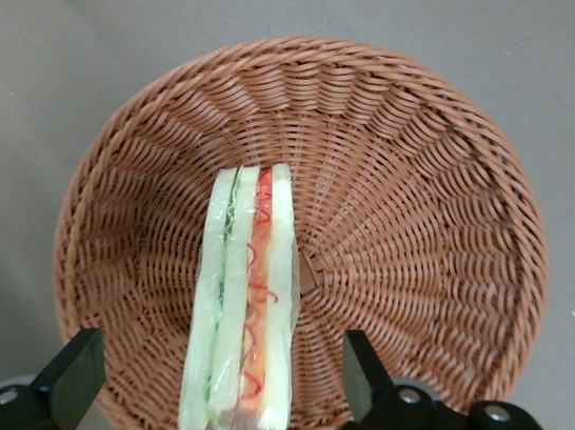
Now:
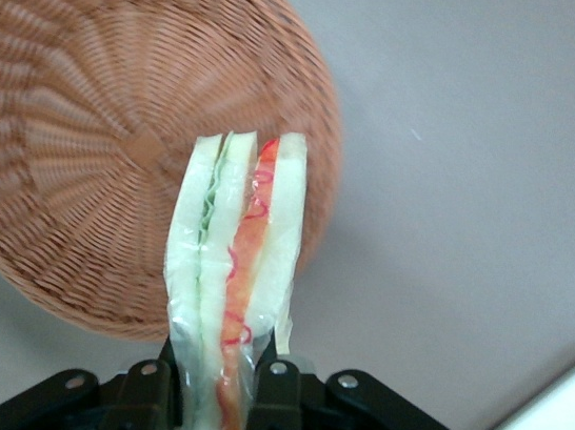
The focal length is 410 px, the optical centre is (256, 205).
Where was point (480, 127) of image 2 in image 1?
out of view
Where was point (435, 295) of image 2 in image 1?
out of view
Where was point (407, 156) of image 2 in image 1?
[559, 333]
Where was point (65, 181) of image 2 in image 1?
[178, 284]
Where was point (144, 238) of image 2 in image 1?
hidden
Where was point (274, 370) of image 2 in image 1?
on the gripper
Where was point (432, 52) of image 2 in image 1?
out of view
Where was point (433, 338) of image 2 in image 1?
out of view
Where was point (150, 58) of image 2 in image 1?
[323, 176]
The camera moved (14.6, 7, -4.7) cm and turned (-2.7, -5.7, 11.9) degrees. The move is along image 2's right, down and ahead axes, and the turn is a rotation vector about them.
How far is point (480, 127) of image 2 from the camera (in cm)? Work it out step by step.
Same point in image 1: out of view, so can't triangulate
Depth by eye ≈ 31.6 cm
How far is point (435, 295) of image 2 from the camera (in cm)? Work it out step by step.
Same point in image 1: out of view, so can't triangulate
Depth by eye ≈ 35.0 cm
